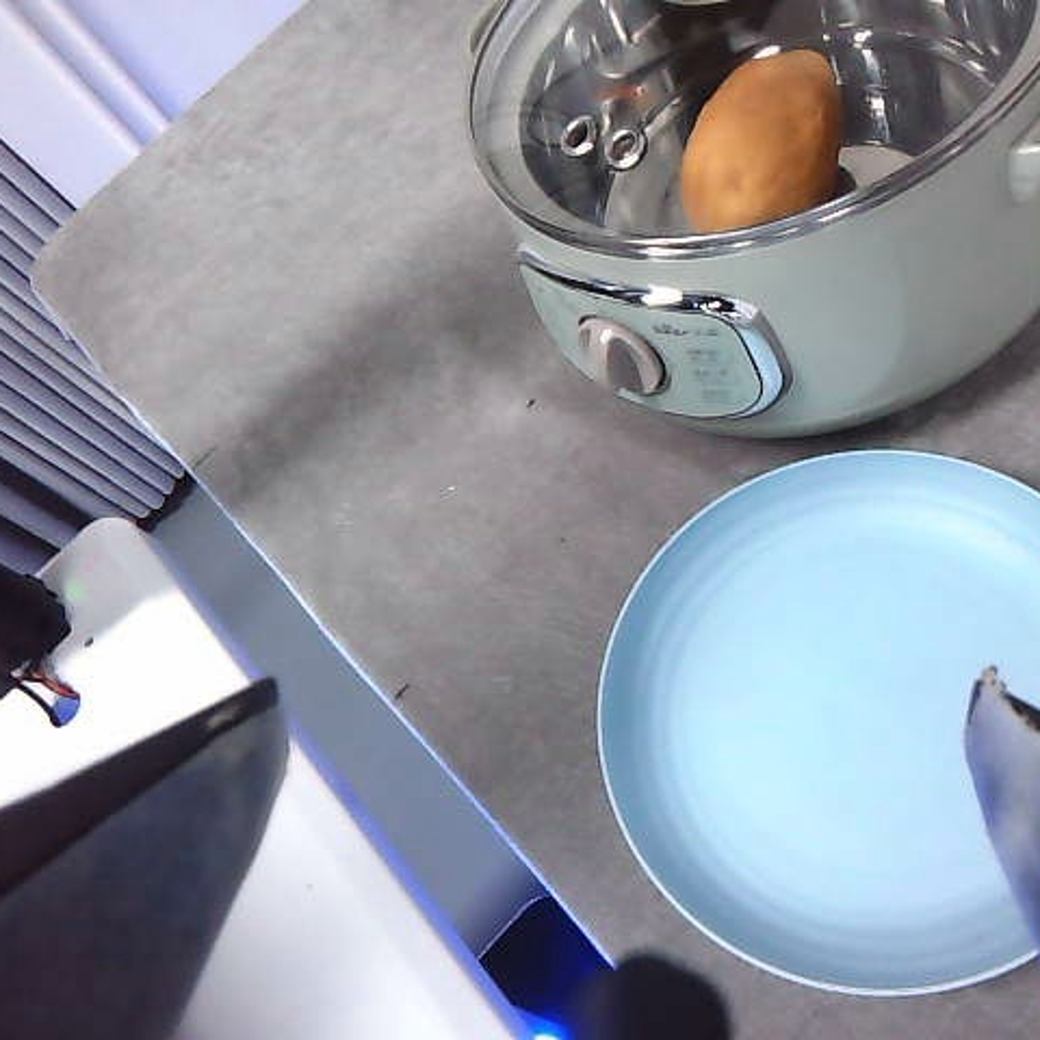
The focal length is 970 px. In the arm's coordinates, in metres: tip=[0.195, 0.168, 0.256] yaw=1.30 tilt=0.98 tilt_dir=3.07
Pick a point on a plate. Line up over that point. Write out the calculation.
Plate: at (885, 718)
Spot straight below the gripper: (830, 972)
Error right in the picture ≈ 0.029 m
Error up in the picture ≈ 0.086 m
Picture right, in the arm's axes = (cos(yaw), sin(yaw)) = (cos(1.30), sin(1.30)) = (0.267, 0.964)
Picture up, in the arm's axes = (-sin(yaw), cos(yaw)) = (-0.964, 0.267)
Move = error right * picture right + error up * picture up = 0.029 * (0.267, 0.964) + 0.086 * (-0.964, 0.267) = (-0.075, 0.051) m
Target = tip + move = (0.195, 0.168) + (-0.075, 0.051) = (0.120, 0.219) m
Distance to move = sqrt((-0.075)^2 + 0.051^2) = 0.091 m
Lined up before the move (within 0.02 m)? 0.091 >= 0.02, so no
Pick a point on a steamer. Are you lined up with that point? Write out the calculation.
Steamer: at (830, 241)
Spot straight below the gripper: (830, 972)
Error right in the picture ≈ 0.036 m
Error up in the picture ≈ 0.201 m
Picture right, in the arm's axes = (cos(yaw), sin(yaw)) = (cos(1.30), sin(1.30)) = (0.267, 0.964)
Picture up, in the arm's axes = (-sin(yaw), cos(yaw)) = (-0.964, 0.267)
Move = error right * picture right + error up * picture up = 0.036 * (0.267, 0.964) + 0.201 * (-0.964, 0.267) = (-0.184, 0.088) m
Target = tip + move = (0.195, 0.168) + (-0.184, 0.088) = (0.011, 0.256) m
Distance to move = sqrt((-0.184)^2 + 0.088^2) = 0.204 m
Lined up (within 0.02 m)? 0.204 >= 0.02, so no
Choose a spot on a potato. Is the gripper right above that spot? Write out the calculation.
Potato: at (763, 141)
Spot straight below the gripper: (830, 972)
Error right in the picture ≈ 0.016 m, after correcting for the viewing angle (in raw pixels, the point is left of the landing spot)
Error up in the picture ≈ 0.285 m
Picture right, in the arm's axes = (cos(yaw), sin(yaw)) = (cos(1.30), sin(1.30)) = (0.267, 0.964)
Picture up, in the arm's axes = (-sin(yaw), cos(yaw)) = (-0.964, 0.267)
Move = error right * picture right + error up * picture up = 0.016 * (0.267, 0.964) + 0.285 * (-0.964, 0.267) = (-0.270, 0.092) m
Target = tip + move = (0.195, 0.168) + (-0.270, 0.092) = (-0.075, 0.260) m
Distance to move = sqrt((-0.270)^2 + 0.092^2) = 0.285 m
Lined up (within 0.02 m)? 0.285 >= 0.02, so no
